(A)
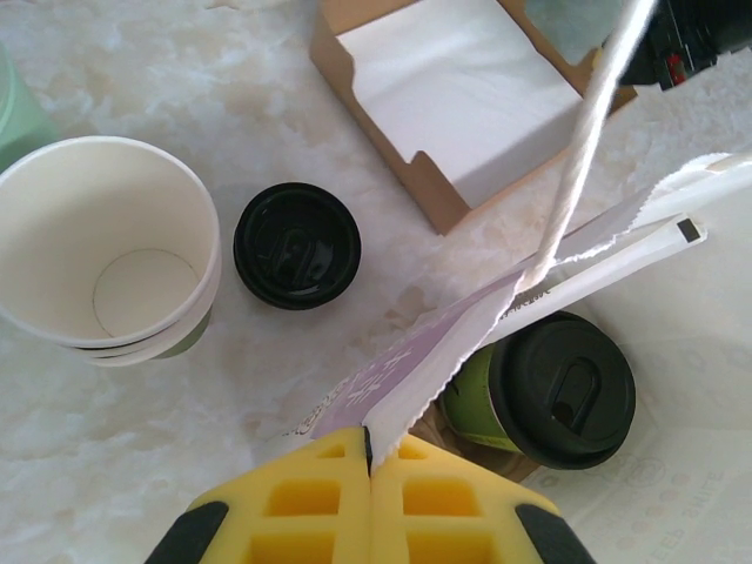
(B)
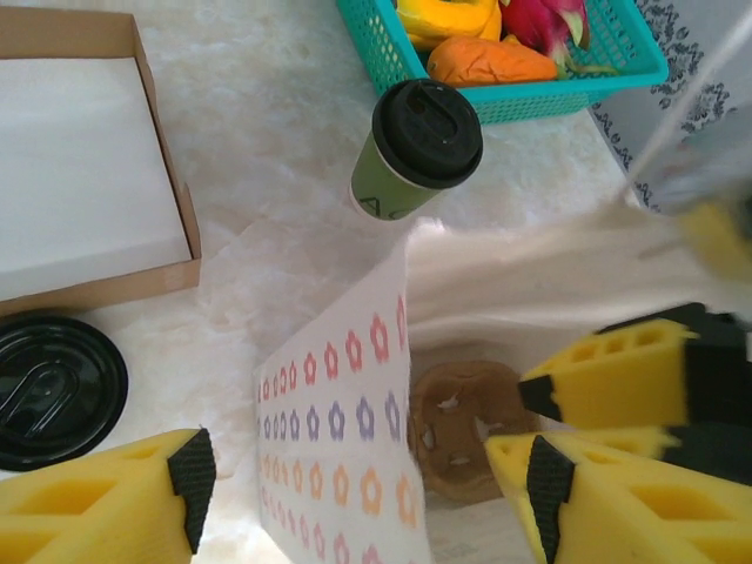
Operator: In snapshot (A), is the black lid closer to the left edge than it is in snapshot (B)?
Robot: yes
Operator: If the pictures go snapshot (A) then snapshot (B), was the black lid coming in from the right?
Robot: no
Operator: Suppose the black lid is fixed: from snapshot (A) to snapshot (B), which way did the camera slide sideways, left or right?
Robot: left
